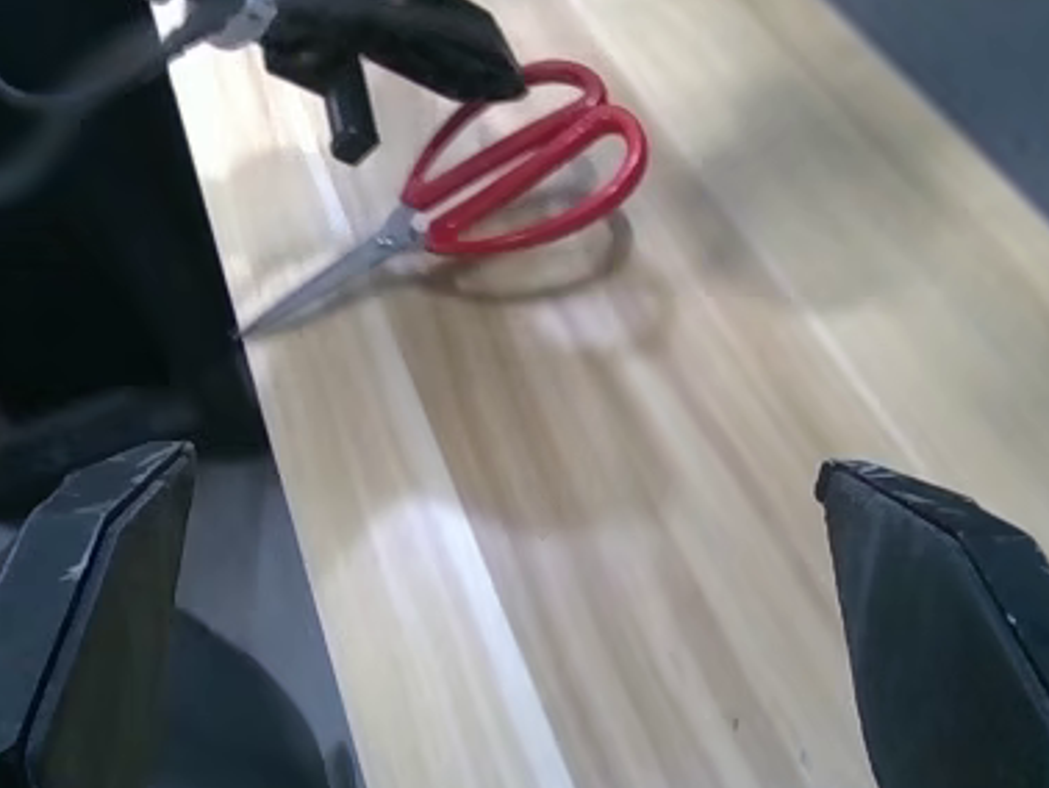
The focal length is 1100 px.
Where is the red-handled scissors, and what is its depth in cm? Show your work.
Location: (445, 206)
Endpoints: (266, 328), (619, 108)
Size in pixels = √((619 - 266)² + (328 - 108)²) = 416 px
Physical size ≈ 15.1 cm
Depth = focal length × physical size / size in pixels = 1100 × 15.1 / 416 = 39.9 cm
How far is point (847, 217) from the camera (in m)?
0.406
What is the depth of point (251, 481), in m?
1.098
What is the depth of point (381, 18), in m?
0.362
